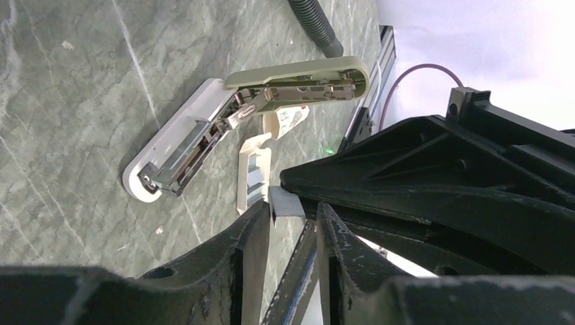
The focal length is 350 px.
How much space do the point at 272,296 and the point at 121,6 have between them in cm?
34.8

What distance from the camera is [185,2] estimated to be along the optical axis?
0.780 ft

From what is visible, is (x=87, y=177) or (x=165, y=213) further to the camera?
(x=165, y=213)

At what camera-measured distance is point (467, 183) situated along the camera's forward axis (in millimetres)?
146

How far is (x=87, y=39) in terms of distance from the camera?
188 millimetres

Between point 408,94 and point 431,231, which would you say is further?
point 408,94

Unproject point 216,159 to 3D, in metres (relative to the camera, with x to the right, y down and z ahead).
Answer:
(-0.058, -0.003, 0.295)

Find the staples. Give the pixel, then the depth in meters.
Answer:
(285, 204), 0.158 meters

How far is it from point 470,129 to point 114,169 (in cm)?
19.9

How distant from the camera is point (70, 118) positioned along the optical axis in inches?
7.40

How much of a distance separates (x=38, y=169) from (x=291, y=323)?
0.395 meters

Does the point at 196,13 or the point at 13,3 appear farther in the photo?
the point at 196,13

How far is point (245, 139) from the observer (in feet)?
1.062

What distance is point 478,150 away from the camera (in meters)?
0.140

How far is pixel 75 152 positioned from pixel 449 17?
61.5 centimetres

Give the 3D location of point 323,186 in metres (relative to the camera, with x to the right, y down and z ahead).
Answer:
(0.016, 0.011, 0.154)

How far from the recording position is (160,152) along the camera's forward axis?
8.95 inches

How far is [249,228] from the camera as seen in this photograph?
108mm
